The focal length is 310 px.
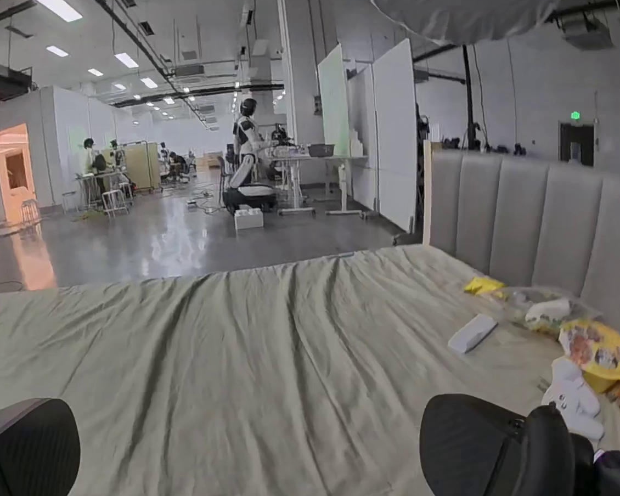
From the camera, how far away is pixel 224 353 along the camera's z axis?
1.838 ft

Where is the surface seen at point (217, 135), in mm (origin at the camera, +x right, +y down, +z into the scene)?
(-1990, -2536, 6438)

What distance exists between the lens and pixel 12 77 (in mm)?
3661

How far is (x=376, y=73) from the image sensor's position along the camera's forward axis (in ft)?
9.92

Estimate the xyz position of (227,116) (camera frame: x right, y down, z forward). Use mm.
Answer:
(-1743, -2956, 6396)

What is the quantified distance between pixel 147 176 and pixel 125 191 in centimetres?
62.0

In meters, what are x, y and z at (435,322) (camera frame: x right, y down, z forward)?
(0.283, 0.162, 0.654)

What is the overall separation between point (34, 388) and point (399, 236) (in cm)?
277.7

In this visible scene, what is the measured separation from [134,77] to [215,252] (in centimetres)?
607.3

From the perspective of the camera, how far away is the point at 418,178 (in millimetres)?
2599

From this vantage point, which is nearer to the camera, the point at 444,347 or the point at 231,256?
the point at 444,347

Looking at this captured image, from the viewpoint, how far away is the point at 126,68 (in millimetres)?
5697

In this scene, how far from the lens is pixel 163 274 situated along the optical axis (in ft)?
7.64

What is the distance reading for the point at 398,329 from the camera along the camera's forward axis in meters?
0.64

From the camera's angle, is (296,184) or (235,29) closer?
(296,184)

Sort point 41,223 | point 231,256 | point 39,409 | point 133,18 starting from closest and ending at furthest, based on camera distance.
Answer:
1. point 39,409
2. point 231,256
3. point 41,223
4. point 133,18

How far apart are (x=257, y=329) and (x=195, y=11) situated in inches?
299.79

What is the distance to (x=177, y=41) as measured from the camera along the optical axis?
19.683 ft

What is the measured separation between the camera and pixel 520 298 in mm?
636

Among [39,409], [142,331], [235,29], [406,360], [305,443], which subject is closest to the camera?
[39,409]

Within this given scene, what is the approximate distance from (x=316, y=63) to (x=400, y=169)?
3710mm

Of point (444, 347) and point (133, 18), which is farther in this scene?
point (133, 18)

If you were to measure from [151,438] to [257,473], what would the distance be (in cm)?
16.3
